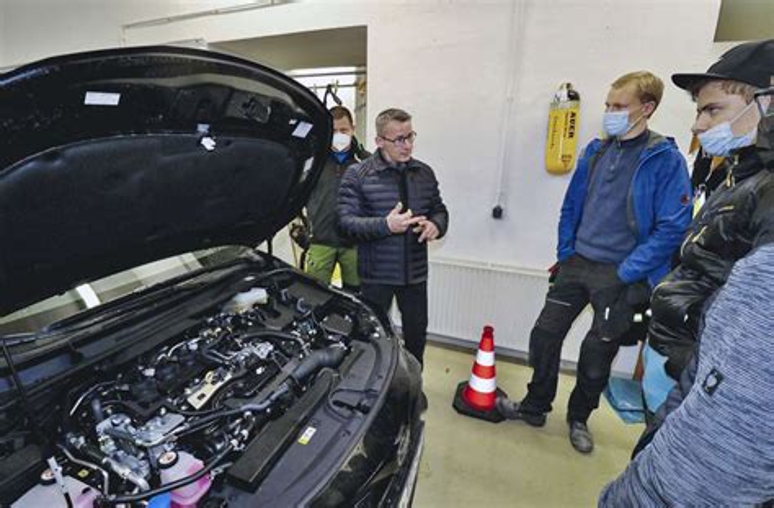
Query: From the camera's point of view, is the black work trousers seen at <593, 345> more than 20 feet away? Return a boolean.
Result: False
Query: From the camera's point of view, is the spot at <765, 291> more than 3.6 feet away? Return a boolean.
Result: False
Query: From the camera's point of view, is the young man with mask seen at <608, 252> more than 9.7 feet away? Return a boolean.
Result: False
Query: From the camera's point of view, is the black sneaker seen at <518, 414> more than 5 feet away? Return a boolean.
Result: True
Query: From the camera's point of view, is the traffic cone seen at <480, 384> more than 3 feet away? Return a boolean.
Result: True
Query: From the camera's point of view, is the spot at <410, 51> more than 13 feet away? Return a boolean.
Result: False
Query: depth of the spot at <72, 144>
Result: 3.9 feet.
